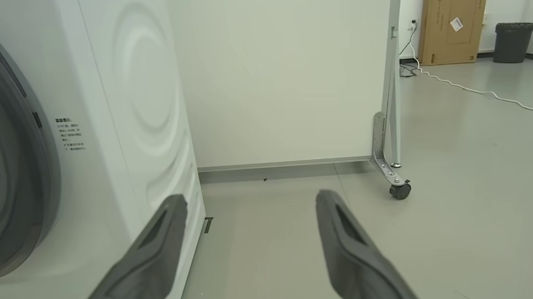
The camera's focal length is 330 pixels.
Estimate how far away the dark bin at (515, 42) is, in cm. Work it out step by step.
Actual size ≈ 23.8 cm
Edge pixels: (496, 41), (528, 43)
Apparent size = sqrt((528 - 496)^2 + (43 - 41)^2) = 32 px
Distance from the camera = focal length * actual size / apparent size = 330 * 23.8 / 32 = 245.4 cm
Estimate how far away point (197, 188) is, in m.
0.900
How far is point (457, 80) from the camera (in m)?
2.194
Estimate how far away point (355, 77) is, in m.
1.025
